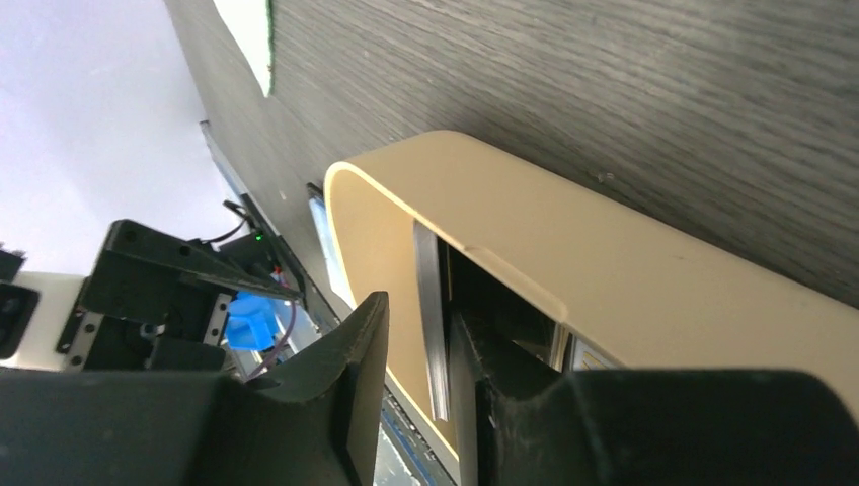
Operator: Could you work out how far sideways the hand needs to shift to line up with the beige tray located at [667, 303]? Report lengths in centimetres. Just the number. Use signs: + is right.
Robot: 4.2
